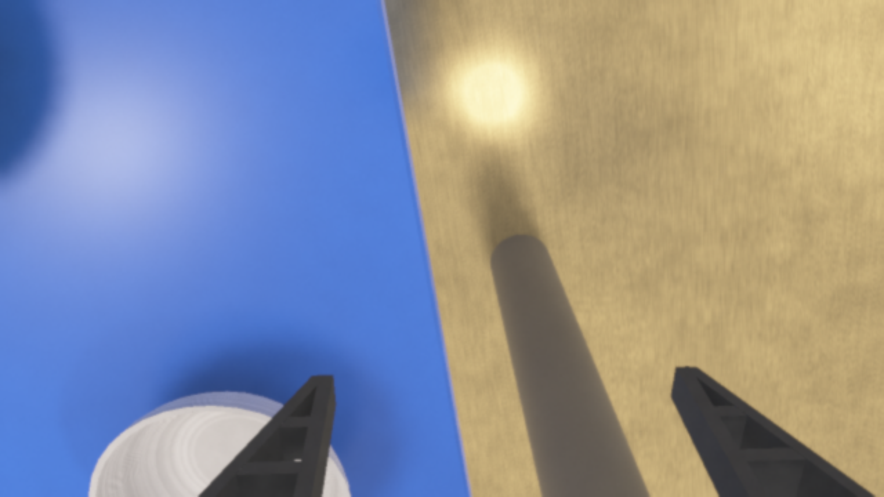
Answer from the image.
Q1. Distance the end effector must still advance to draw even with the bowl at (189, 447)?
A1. 17.0 centimeters

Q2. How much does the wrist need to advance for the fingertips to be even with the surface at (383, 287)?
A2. 17.9 centimeters

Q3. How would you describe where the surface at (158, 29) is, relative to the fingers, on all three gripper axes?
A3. Left by 12.7 centimeters; up by 4.8 centimeters; forward by 18.4 centimeters

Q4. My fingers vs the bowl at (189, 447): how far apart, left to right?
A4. Left by 14.3 centimeters

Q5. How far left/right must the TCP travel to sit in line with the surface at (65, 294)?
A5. Left by 19.1 centimeters

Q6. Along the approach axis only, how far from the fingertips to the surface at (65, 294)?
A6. 17.8 centimeters

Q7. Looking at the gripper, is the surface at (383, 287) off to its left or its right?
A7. Left

